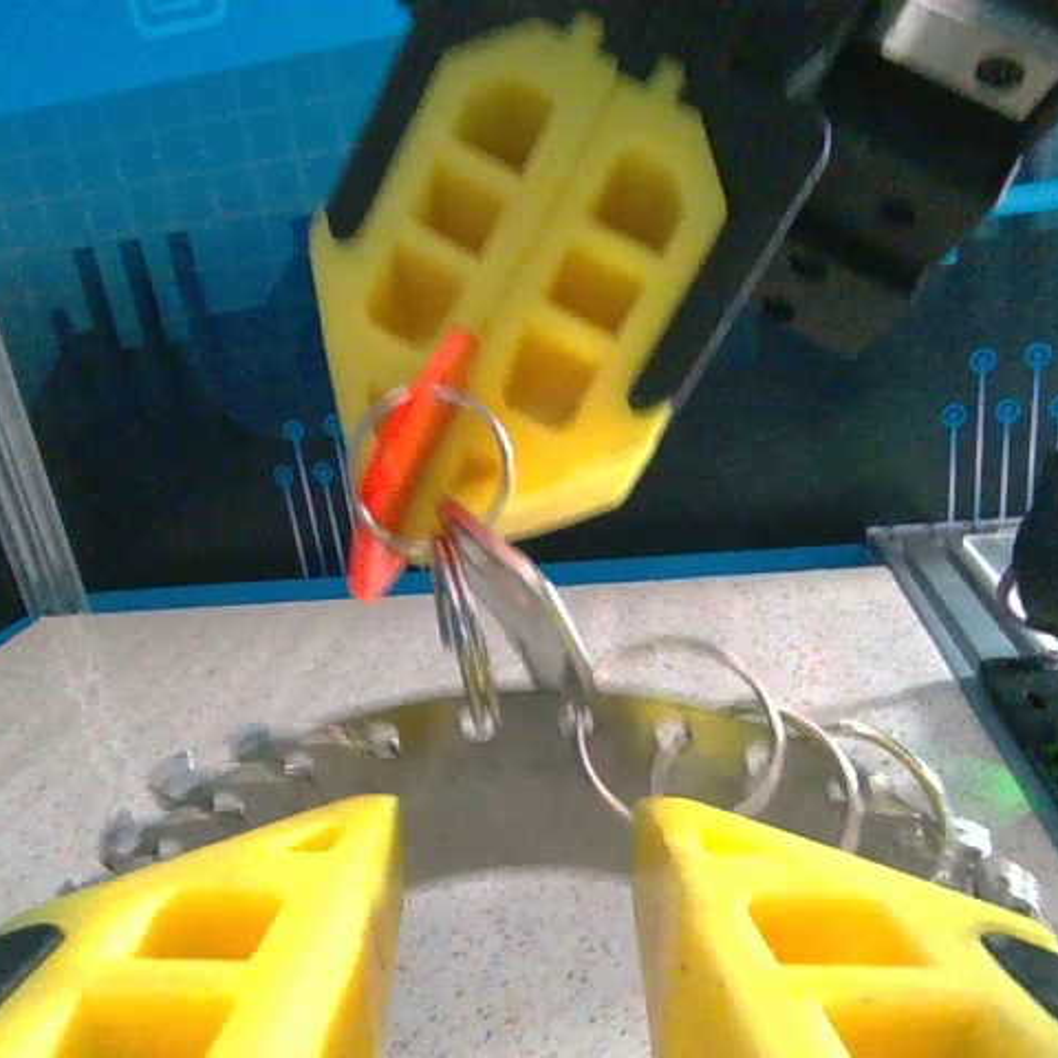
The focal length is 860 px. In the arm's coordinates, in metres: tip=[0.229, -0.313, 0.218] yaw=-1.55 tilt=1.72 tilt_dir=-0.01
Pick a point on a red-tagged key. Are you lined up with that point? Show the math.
Red-tagged key: at (408, 435)
Where the gripper would land if lowered vertically: (519, 859)
Offset right in the image ~ -0.007 m
Offset up in the image ~ 0.023 m
Image right, in the arm's axes = (cos(yaw), sin(yaw)) = (cos(-1.55), sin(-1.55)) = (0.021, -1.000)
Image up, in the arm's axes = (-sin(yaw), cos(yaw)) = (1.000, 0.021)
Move = offset right * image right + offset up * image up = -0.007 * (0.021, -1.000) + 0.023 * (1.000, 0.021) = (0.023, 0.007) m
Goal = tip + move = (0.229, -0.313) + (0.023, 0.007) = (0.252, -0.306) m
Length of the move = sqrt(0.023**2 + 0.007**2) = 0.024 m
Lined up (within 0.02 m)? 0.024 >= 0.02, so no
